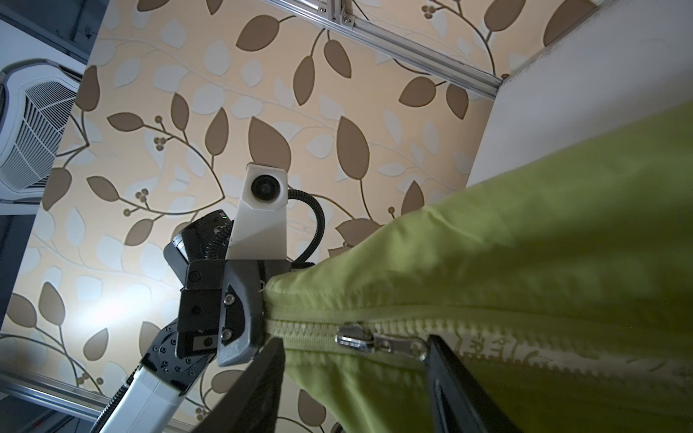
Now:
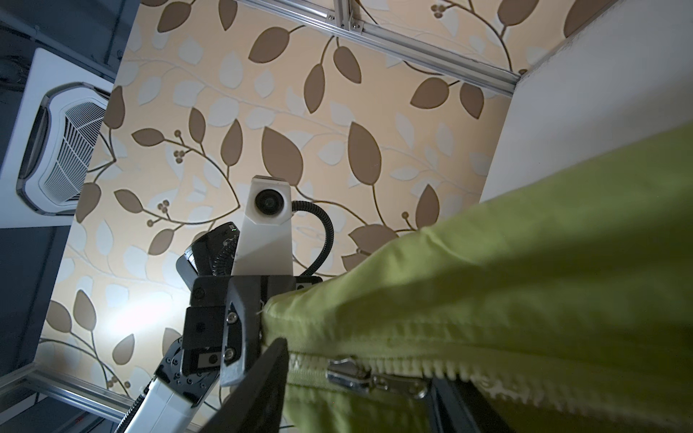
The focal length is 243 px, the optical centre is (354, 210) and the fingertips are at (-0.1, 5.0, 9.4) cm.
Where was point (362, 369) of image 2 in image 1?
[368, 333]
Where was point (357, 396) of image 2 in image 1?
[364, 358]
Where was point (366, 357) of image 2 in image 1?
[372, 322]
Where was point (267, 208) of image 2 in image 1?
[264, 193]
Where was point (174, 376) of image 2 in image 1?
[162, 365]
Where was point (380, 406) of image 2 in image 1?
[385, 366]
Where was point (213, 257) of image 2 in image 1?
[204, 243]
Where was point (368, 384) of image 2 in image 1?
[374, 345]
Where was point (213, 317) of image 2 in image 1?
[209, 300]
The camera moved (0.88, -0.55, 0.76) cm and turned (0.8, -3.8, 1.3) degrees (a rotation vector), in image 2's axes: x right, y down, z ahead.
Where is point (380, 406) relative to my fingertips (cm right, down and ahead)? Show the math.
Match in image 1: (385, 366)
Lens distortion: small
Without the rotation = (385, 366) rotated by (-0.8, 3.8, -1.3) degrees = (406, 372)
Shift in y = 372 − 406 = -34 px
Pixels from centre = 372 − 210 = 162 px
Depth = (focal length × move down − pixels from centre × move ahead) / shift = (243 × (-0.55) − 162 × 0.76) / (-34) = (-133.65 − 123.12) / (-34) = -256.77 / (-34) = 7.6 cm
Right of the camera ≈ 0.8 cm
Down from the camera ≈ 5.7 cm
Offset = (right, down, depth) − fingertips = (0.8, 5.7, 7.6) − (-0.1, 5.0, 9.4) = (0.9, 0.7, -1.8) cm
Would closing now pinch that exact spot? yes
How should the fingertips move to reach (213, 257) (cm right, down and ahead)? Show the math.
Match in image 1: (204, 243)
Lens distortion: small
Without the rotation = (204, 243) rotated by (-0.8, 3.8, -1.3) degrees = (226, 248)
Shift in x = 226 − 213 = 13 px
Pixels from centre = 226 − 354 = -128 px
Depth = (focal length × move right − pixels from centre × move ahead) / shift = (243 × 0.88 − (-128) × 0.76) / 13 = (213.84 − (-97.28)) / 13 = 311.12 / 13 = 23.9 cm
Right of the camera ≈ -14.0 cm
Down from the camera ≈ 4.3 cm
Offset = (right, down, depth) − fingertips = (-14.0, 4.3, 23.9) − (-0.1, 5.0, 9.4) = (-13.9, -0.7, 14.5) cm
Would closing now pinch that exact spot? no
